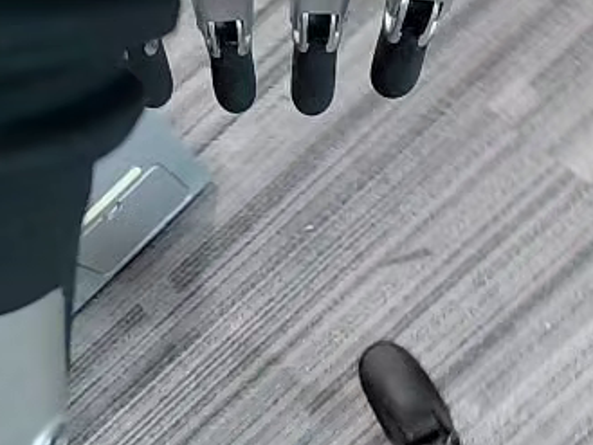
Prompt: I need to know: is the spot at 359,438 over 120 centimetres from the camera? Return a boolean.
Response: False

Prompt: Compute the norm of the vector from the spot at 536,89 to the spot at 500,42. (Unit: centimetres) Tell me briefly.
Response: As the crow flies, the spot at 536,89 to the spot at 500,42 is 7 centimetres.

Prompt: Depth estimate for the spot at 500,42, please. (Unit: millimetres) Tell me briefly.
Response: The camera sees the spot at 500,42 at a depth of 697 millimetres.

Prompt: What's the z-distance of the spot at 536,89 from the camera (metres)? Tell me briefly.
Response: From the viewpoint of this photo, the spot at 536,89 is 0.67 metres away.

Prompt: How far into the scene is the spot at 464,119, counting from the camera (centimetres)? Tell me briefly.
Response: The depth of the spot at 464,119 is 67 centimetres.

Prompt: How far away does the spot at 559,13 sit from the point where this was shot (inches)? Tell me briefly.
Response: Measured from the camera, the spot at 559,13 is 27 inches away.

